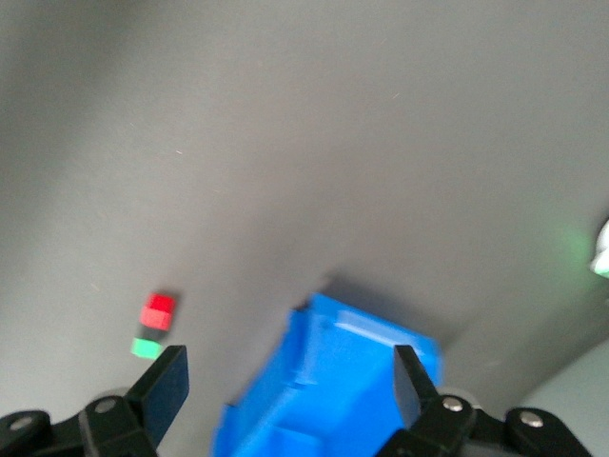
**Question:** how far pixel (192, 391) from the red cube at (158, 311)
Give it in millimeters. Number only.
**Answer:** 210

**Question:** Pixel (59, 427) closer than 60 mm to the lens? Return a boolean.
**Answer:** false

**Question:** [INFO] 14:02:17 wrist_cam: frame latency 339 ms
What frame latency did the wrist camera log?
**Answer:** The log gives a frame latency of 339 ms.

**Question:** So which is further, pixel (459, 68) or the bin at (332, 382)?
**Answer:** bin at (332, 382)

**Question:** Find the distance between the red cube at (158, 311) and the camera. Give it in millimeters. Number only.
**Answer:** 565

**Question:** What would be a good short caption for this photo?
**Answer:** A robot gripper over a grey surface with colourful objects.

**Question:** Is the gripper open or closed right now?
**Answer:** The gripper is open, with its two fingers spread well apart.

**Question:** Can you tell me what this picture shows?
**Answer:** A blurry view past two black gripper fingers shows a grey surface with a bright blue plastic object and a small red, dark and green item on it.

